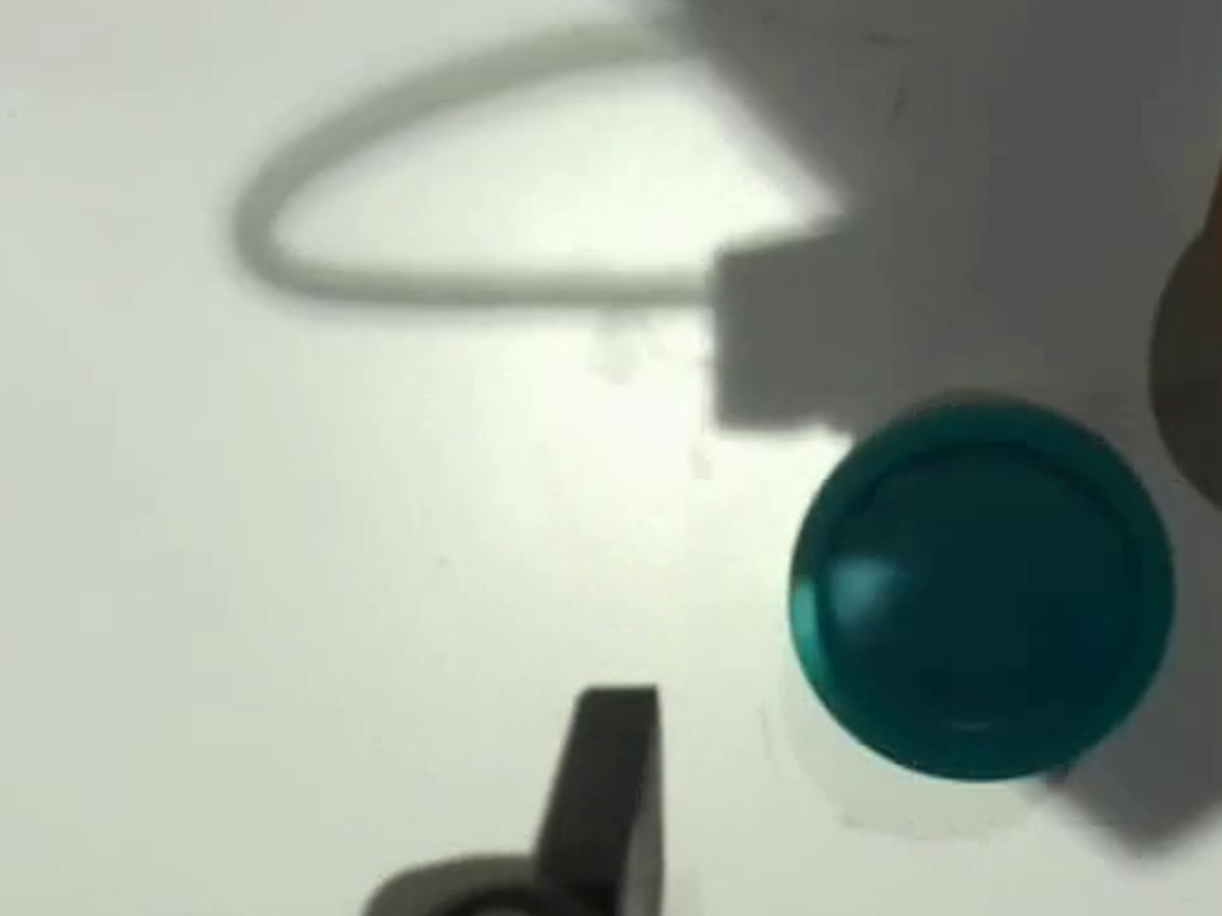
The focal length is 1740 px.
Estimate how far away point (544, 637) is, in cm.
29.0
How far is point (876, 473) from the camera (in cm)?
22.3
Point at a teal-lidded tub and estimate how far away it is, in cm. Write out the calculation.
Location: (981, 589)
Edges: (788, 589), (1175, 589)
Apparent size = 1175 - 788 = 387 px
Physical size ≈ 5.0 cm
Depth = focal length · physical size / apparent size = 1740 · 5.0 / 387 = 22.5 cm
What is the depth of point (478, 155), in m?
0.27
